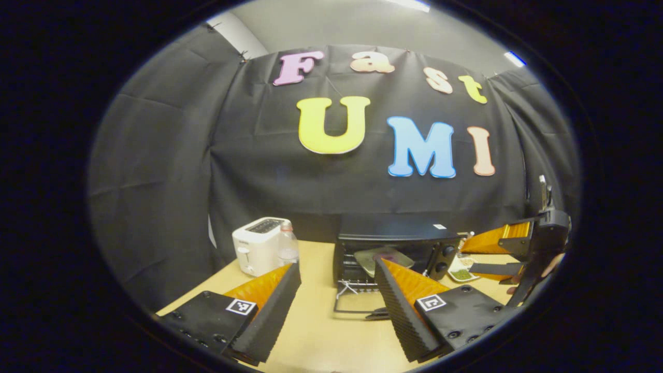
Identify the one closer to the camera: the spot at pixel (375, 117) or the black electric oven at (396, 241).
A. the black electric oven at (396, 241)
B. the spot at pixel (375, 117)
A

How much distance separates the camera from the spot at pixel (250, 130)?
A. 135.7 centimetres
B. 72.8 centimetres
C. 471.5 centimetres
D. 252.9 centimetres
B

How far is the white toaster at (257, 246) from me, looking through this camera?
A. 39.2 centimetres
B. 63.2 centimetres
A

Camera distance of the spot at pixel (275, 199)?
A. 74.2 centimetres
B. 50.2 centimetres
A

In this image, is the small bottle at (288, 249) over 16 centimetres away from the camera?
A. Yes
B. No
A

